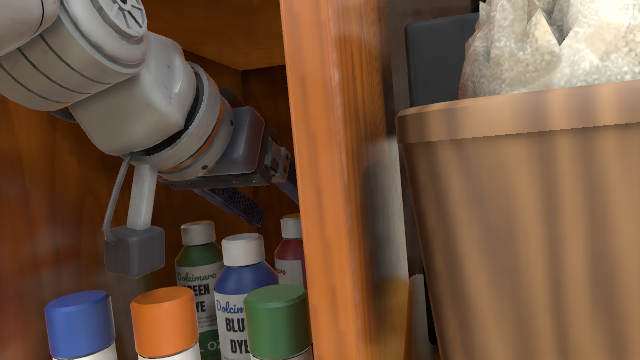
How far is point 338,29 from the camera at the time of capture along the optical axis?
0.203m

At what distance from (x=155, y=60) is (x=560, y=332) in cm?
22.8

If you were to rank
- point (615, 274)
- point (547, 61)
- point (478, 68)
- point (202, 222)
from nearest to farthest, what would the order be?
point (615, 274) < point (547, 61) < point (478, 68) < point (202, 222)

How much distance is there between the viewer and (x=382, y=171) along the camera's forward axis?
371 mm

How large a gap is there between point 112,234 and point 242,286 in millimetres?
105

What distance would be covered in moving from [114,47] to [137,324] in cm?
15.8

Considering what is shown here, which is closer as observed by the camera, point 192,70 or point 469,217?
point 469,217

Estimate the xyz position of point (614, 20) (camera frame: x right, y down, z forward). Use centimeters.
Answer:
(13.3, -7.2, 20.7)

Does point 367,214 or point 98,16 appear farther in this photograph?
point 367,214

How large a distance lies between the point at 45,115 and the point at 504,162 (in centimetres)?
30.5

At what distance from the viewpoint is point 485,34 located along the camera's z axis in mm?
249

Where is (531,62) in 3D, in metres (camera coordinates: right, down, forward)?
(0.102, -0.057, 0.220)

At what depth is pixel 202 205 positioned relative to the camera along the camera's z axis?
0.541m

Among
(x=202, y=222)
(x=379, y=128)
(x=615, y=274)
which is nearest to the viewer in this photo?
(x=615, y=274)

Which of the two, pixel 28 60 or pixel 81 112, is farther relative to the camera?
pixel 81 112

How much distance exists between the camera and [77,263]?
342 millimetres

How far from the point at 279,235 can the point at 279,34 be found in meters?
0.317

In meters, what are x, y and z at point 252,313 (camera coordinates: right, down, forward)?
(-0.037, 0.073, 0.249)

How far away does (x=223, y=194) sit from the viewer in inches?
14.62

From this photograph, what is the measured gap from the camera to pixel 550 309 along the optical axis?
0.633 feet

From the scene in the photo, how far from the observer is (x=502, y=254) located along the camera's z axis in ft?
0.635

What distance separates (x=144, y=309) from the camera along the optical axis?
262mm

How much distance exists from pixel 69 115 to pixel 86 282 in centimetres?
15.5
